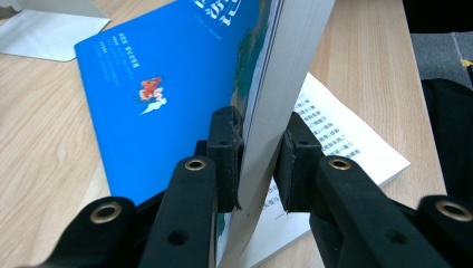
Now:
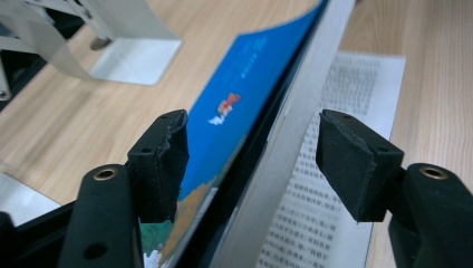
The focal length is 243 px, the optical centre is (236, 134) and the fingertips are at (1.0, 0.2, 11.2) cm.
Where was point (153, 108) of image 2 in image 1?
[64, 86]
